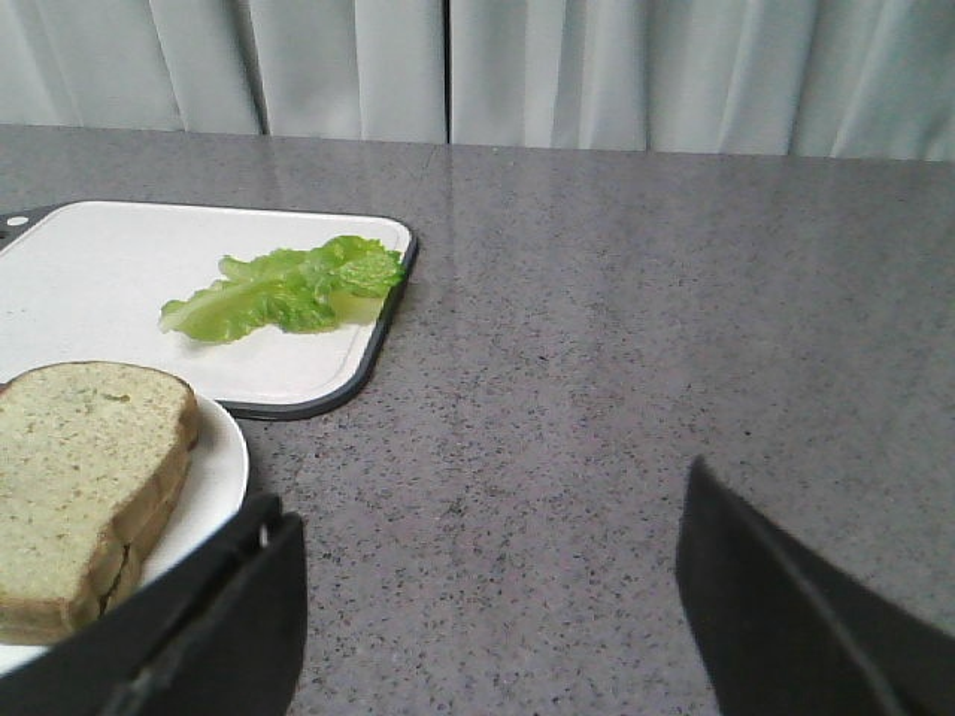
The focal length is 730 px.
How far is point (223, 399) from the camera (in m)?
0.42
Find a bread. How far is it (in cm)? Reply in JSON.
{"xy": [97, 436], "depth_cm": 34.6}
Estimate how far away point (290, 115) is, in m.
0.77
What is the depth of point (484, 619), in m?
0.31
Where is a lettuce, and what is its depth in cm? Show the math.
Position in the image: (303, 291)
Endpoints: (162, 312), (403, 271)
Apparent size = √((403 − 162)² + (312 − 271)²) = 244 px
Physical size ≈ 15.2 cm
Distance = focal length × physical size / apparent size = 730 × 15.2 / 244 = 45.5 cm
